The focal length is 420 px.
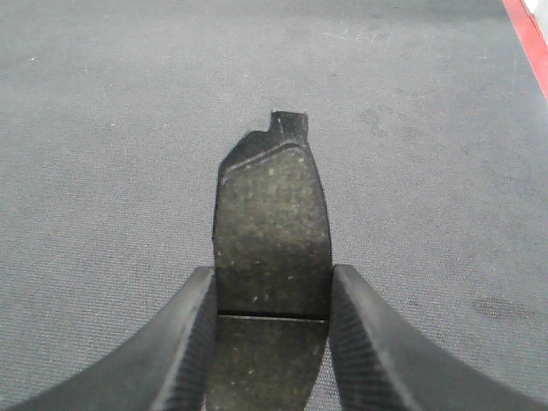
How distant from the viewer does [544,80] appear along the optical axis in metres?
0.487

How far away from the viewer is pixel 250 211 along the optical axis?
0.122 m

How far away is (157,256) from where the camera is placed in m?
0.347

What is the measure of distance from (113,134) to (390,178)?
0.282m

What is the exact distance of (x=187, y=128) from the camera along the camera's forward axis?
446 millimetres

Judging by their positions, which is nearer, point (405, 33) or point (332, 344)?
point (332, 344)

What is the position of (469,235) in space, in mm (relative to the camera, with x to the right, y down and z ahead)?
(164, 36, 356)

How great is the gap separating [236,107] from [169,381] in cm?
41.8

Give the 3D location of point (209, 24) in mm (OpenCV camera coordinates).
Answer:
(-87, -229, 582)

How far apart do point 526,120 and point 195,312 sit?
0.458 meters

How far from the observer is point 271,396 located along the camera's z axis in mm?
124

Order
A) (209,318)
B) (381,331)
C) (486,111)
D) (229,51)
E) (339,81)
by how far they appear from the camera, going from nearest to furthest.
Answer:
(381,331), (209,318), (486,111), (339,81), (229,51)

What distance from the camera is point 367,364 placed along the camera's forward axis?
0.264 ft

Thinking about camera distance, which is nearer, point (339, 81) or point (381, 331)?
point (381, 331)

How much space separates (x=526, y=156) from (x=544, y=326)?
17.5cm

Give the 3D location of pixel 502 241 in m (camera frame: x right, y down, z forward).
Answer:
(0.188, 0.041, 0.351)

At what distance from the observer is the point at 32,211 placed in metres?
0.379

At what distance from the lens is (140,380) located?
0.068 metres

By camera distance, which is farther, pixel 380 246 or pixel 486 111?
pixel 486 111

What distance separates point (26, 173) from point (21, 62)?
0.199 m

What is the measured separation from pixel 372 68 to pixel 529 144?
0.622 feet

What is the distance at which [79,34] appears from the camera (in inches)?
22.37

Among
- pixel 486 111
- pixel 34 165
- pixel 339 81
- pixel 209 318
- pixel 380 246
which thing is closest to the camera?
pixel 209 318
